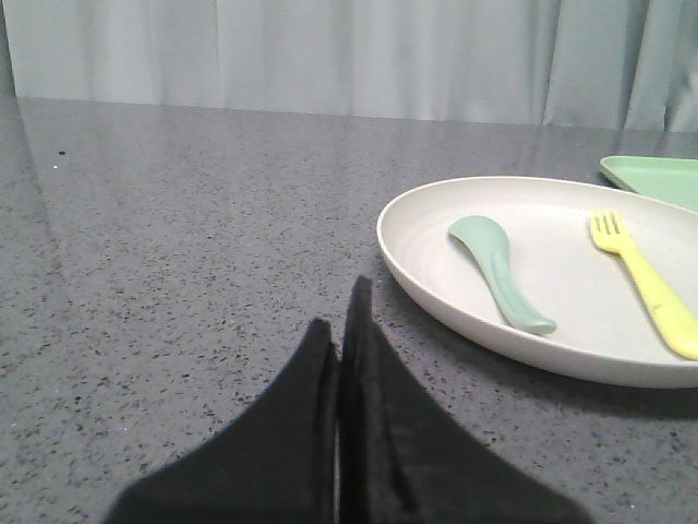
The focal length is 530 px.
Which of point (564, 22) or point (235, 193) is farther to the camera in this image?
point (564, 22)

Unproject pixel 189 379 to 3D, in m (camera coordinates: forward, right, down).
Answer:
(0.232, -0.069, 0.061)

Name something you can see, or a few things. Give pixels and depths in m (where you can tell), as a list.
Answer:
- spoon (500, 271): 0.309 m
- plate (436, 286)

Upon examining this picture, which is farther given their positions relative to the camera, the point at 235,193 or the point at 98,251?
the point at 235,193

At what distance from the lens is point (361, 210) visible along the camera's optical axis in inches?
16.69

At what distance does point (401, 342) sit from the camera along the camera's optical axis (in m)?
0.262

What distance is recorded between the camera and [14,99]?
0.746 metres

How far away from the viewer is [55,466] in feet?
0.616

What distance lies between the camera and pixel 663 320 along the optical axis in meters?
0.267

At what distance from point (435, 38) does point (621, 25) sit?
0.229 meters

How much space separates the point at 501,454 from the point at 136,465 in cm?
13.1

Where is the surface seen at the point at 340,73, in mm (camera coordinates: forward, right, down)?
(725, -12, -222)

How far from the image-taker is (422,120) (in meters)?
0.740

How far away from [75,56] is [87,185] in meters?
0.371

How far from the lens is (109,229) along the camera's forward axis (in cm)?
37.1

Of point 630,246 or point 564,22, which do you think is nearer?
point 630,246

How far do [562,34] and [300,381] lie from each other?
70.8 cm

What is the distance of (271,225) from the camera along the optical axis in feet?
1.275
